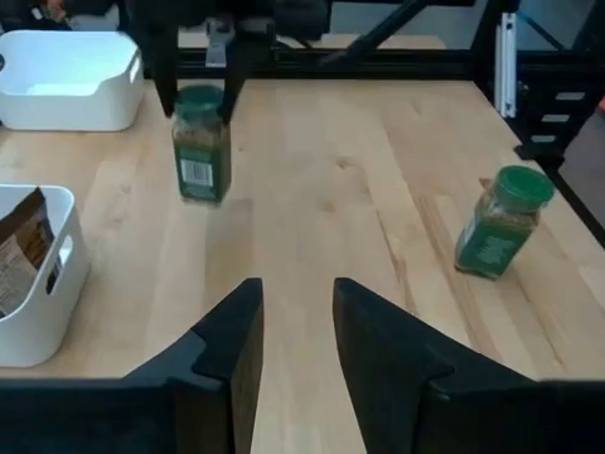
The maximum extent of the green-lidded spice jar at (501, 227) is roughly 10.6 centimetres.
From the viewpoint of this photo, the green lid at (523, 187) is 33.5 centimetres away.
